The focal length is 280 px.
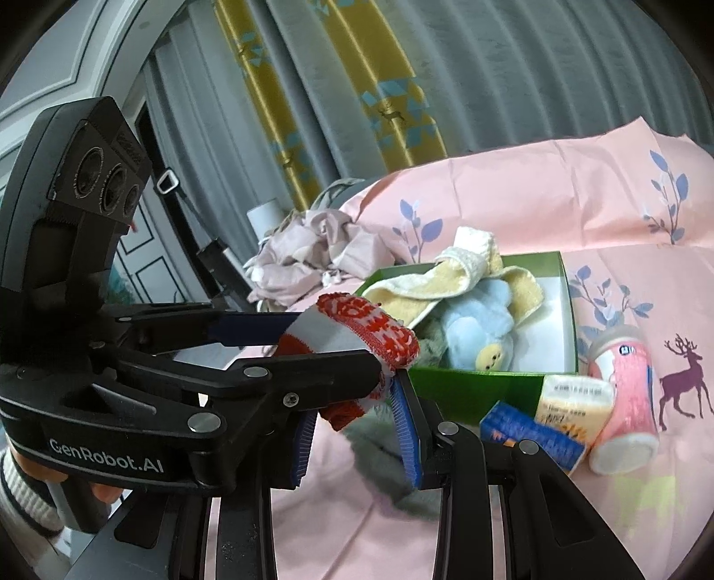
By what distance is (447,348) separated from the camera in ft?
0.784

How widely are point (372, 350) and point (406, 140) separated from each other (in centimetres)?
93.7

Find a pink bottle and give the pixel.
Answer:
(625, 402)

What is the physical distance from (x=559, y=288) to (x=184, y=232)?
251.3 cm

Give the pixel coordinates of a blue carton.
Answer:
(531, 435)

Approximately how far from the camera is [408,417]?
0.083m

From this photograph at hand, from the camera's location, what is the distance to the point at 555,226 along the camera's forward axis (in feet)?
1.300

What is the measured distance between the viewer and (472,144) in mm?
755

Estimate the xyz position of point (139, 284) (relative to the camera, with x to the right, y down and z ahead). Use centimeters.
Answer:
(-172.5, -16.6, 172.2)

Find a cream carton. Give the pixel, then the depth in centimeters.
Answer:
(571, 397), 11.5 centimeters

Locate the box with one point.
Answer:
(562, 286)

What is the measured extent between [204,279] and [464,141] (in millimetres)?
2310

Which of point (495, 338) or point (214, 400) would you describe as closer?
point (214, 400)

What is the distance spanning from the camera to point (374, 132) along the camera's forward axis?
0.885 metres

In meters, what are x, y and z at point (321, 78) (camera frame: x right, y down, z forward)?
(-0.125, -0.865, 0.780)

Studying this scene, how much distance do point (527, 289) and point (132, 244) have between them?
248.6cm

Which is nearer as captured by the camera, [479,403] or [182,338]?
[182,338]

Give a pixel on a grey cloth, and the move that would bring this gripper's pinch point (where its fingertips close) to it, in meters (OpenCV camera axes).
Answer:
(379, 451), offset (0.019, 0.078, 0.066)

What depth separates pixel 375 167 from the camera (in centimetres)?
95.7

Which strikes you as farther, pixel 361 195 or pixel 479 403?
pixel 361 195

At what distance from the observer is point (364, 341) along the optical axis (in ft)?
0.361

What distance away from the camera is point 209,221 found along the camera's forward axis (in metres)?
1.527
